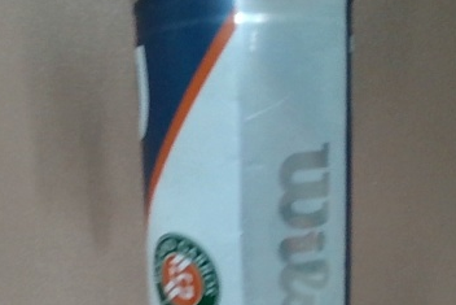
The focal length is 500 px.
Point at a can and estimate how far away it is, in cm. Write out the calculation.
Position in the image: (240, 283)
Endpoints: (147, 234), (349, 234)
Size in the image = 349 − 147 = 202 px
Physical size ≈ 6.6 cm
Depth = focal length × physical size / size in the image = 500 × 6.6 / 202 = 16.3 cm
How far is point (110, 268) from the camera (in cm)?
22.5
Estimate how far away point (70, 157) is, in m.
0.217
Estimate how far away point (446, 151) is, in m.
0.215
